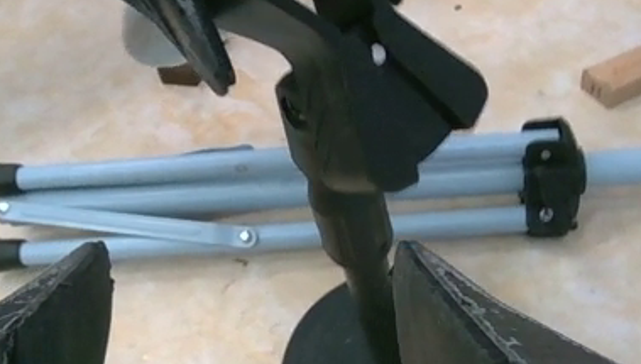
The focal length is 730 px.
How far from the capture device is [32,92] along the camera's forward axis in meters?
0.545

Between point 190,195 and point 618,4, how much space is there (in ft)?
1.091

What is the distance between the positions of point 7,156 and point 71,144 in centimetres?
4.7

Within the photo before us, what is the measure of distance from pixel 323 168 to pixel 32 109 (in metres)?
0.380

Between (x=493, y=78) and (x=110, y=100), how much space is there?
0.268 m

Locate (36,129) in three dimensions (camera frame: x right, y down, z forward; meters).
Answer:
(-0.205, -0.038, 0.513)

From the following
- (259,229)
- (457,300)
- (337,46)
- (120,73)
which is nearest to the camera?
(457,300)

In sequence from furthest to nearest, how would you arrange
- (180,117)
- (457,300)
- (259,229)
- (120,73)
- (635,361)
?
(120,73) → (180,117) → (259,229) → (635,361) → (457,300)

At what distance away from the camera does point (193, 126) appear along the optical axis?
1.611ft

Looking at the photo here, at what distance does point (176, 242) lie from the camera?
1.286 ft

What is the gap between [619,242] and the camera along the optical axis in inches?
15.03

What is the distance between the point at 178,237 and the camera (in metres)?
0.390

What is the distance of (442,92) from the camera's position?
0.210 m

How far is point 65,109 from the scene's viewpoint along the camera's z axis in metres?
0.526

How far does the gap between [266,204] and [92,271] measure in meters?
0.269

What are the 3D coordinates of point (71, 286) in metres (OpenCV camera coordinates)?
(-0.040, 0.017, 0.114)

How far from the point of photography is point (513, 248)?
15.27 inches

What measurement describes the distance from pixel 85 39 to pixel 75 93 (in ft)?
0.229

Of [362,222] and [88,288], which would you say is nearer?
[88,288]

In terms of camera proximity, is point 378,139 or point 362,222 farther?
point 362,222

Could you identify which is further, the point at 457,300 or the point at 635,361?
the point at 635,361

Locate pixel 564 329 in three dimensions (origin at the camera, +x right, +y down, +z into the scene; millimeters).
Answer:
(113, 69, 353)

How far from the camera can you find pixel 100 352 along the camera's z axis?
135mm
